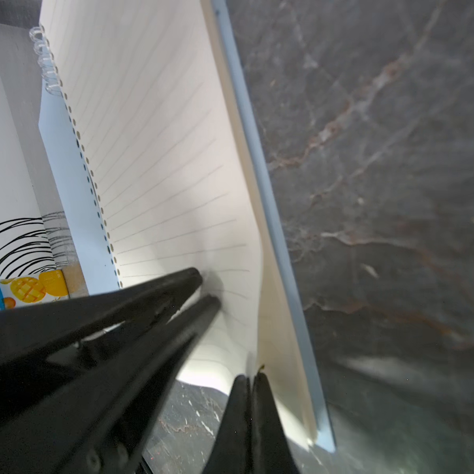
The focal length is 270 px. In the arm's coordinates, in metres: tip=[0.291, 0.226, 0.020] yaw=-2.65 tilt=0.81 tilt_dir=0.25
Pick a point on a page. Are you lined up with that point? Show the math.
Page: pixel (133, 55)
Spot straight below the gripper: (269, 373)
Offset right in the picture ≈ -0.071 m
Offset up in the picture ≈ 0.112 m
Picture right, in the arm's axes = (cos(yaw), sin(yaw)) = (cos(-2.65), sin(-2.65)) = (-0.882, -0.472)
Picture up, in the arm's axes = (-sin(yaw), cos(yaw)) = (0.472, -0.882)
Move = offset right * picture right + offset up * picture up = -0.071 * (-0.882, -0.472) + 0.112 * (0.472, -0.882) = (0.115, -0.065) m
Target = tip + move = (0.291, 0.226) + (0.115, -0.065) = (0.406, 0.161) m
Length of the move = sqrt(0.115^2 + (-0.065)^2) = 0.132 m
Lined up (within 0.02 m)? 0.132 >= 0.02, so no
